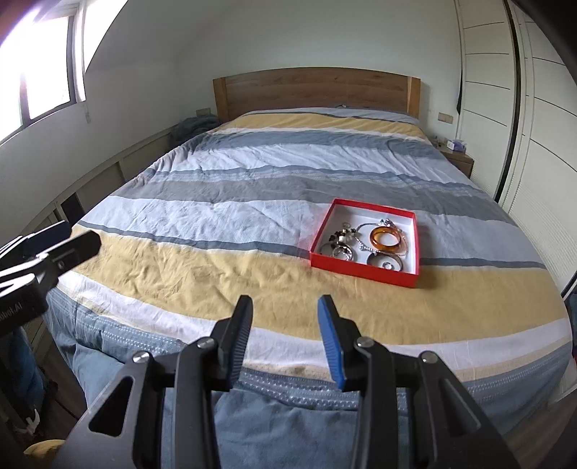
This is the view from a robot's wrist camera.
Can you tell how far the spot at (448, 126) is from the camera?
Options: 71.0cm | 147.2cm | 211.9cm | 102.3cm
147.2cm
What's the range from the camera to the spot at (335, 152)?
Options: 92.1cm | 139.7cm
92.1cm
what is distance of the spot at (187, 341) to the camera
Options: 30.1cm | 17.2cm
30.1cm
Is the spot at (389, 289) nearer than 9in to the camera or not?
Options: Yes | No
No
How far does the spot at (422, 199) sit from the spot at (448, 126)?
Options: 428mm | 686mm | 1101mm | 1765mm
1765mm
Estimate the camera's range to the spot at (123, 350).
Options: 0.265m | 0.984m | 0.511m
0.265m
